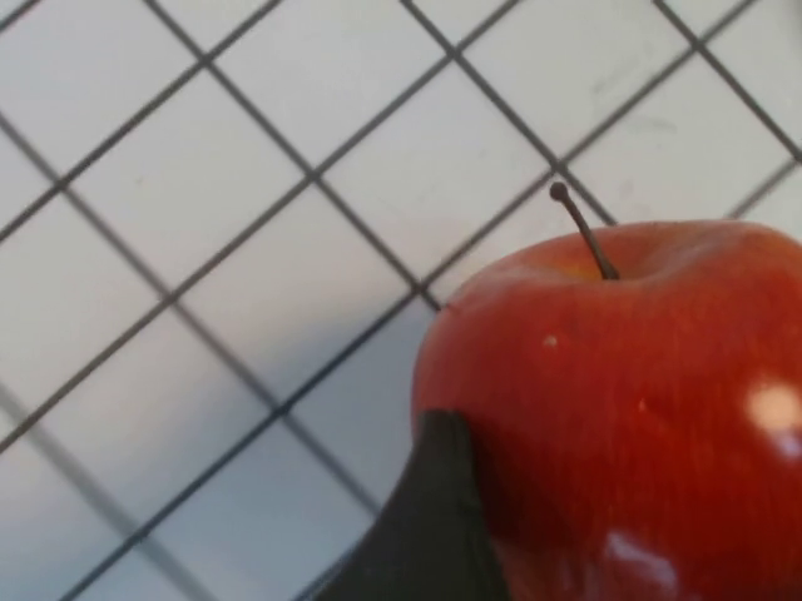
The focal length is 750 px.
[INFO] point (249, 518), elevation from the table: 0.0 centimetres
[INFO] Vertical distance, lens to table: 19.9 centimetres
